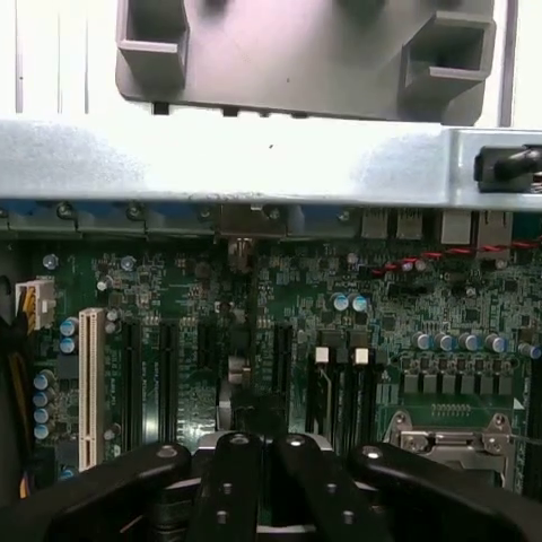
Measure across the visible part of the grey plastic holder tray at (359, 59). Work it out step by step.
True size ≈ 19.1 cm
Edges: (117, 62), (490, 62)
Size in pixels = 490 − 117 = 373 px
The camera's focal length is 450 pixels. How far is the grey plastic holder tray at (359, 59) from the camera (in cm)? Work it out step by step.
Distance from the camera = focal length × true size ÷ size in pixels = 450 × 19.1 ÷ 373 = 23.0 cm
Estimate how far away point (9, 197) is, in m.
0.089
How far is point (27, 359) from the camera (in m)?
0.232
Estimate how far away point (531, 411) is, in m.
0.245
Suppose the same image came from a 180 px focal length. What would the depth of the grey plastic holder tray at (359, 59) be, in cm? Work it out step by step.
Distance from the camera = focal length × true size ÷ size in pixels = 180 × 19.1 ÷ 373 = 9.2 cm
